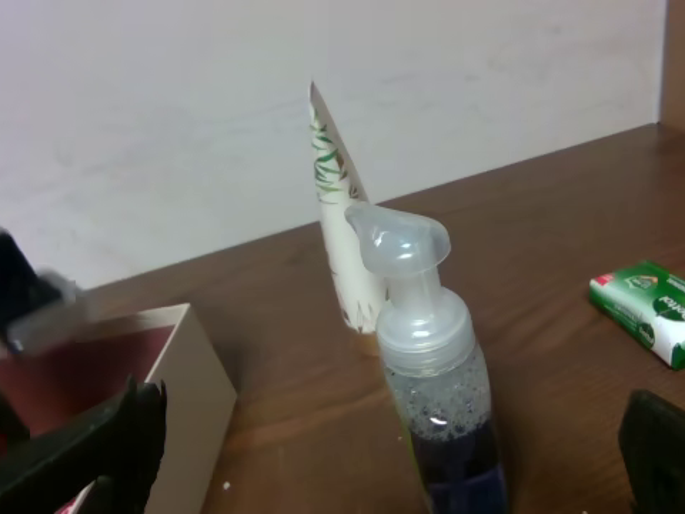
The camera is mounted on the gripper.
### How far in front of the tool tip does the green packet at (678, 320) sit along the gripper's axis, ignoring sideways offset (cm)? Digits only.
18.4

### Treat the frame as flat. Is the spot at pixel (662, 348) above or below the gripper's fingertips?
above

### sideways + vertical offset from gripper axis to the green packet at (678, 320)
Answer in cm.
right: 18.6; down: 9.2

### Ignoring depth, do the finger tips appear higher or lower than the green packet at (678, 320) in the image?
lower

